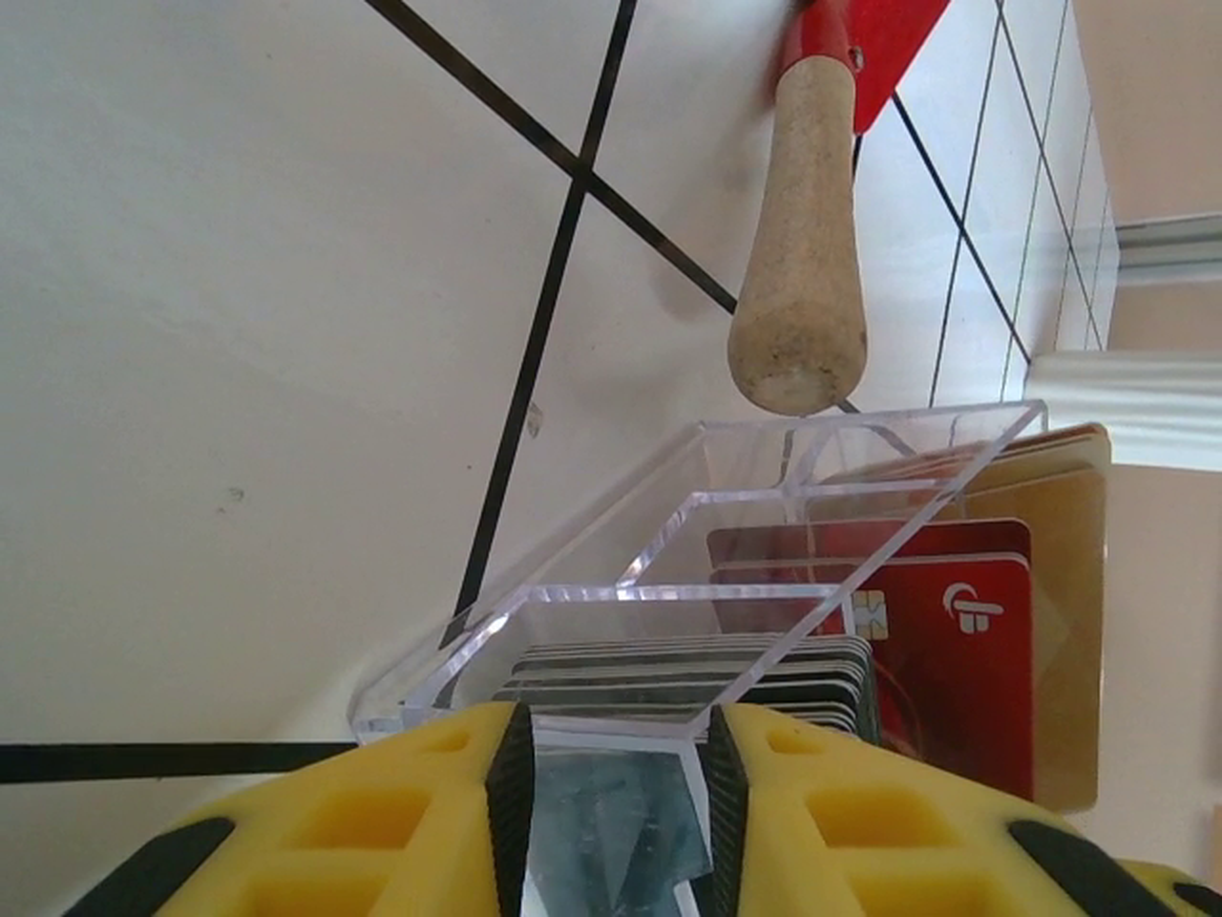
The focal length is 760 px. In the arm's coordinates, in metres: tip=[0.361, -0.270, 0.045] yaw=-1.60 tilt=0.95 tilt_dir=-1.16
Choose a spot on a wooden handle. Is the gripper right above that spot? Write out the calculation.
Wooden handle: pixel (802, 230)
Spot straight below the gripper: (615, 737)
Error right in the image ≈ 0.053 m
Error up in the image ≈ 0.070 m
Image right, in the arm's axes = (cos(yaw), sin(yaw)) = (cos(-1.60), sin(-1.60)) = (-0.029, -1.000)
Image up, in the arm's axes = (-sin(yaw), cos(yaw)) = (1.000, -0.029)
Move = error right × image right + error up × image up = 0.053 × (-0.029, -1.000) + 0.070 × (1.000, -0.029) = (0.068, -0.055) m
Target = tip + move = (0.361, -0.270) + (0.068, -0.055) = (0.429, -0.325) m
Distance to move = √(0.068² + (-0.055)²) = 0.087 m
Lined up (within 0.02 m)? 0.087 ≥ 0.02, so no
